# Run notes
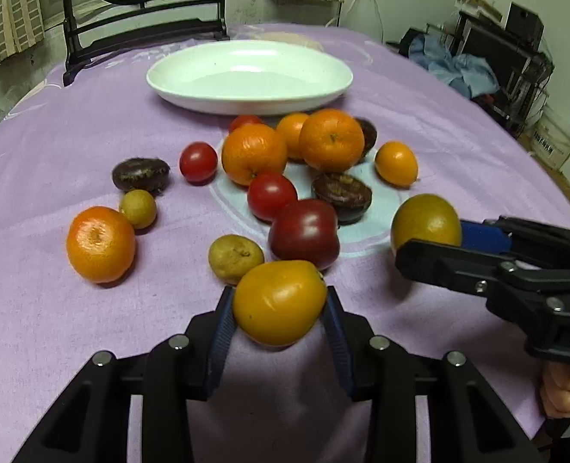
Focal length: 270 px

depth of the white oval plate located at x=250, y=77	0.309 m
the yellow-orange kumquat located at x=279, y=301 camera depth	0.101 m
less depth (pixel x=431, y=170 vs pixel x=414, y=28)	pixel x=431, y=170
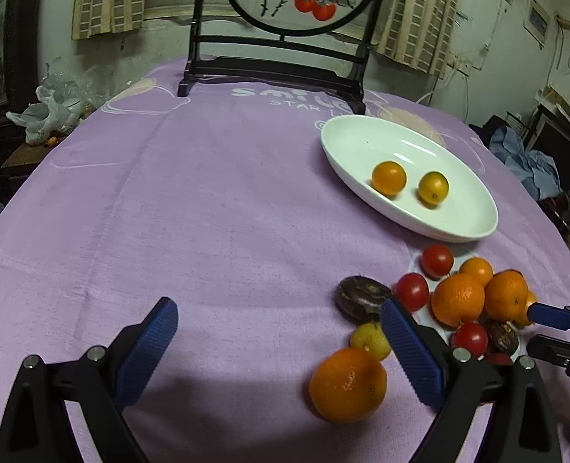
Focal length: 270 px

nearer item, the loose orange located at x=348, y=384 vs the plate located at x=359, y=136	the loose orange
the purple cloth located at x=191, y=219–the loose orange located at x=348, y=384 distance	0.164 m
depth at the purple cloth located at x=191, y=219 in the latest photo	0.204 m
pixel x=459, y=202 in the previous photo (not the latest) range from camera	0.201 m
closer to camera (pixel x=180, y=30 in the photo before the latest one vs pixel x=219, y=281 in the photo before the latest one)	pixel x=219, y=281 in the photo before the latest one
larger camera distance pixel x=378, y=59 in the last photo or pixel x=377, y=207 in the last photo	pixel x=378, y=59 in the last photo
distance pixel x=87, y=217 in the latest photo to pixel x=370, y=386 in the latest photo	0.236 m
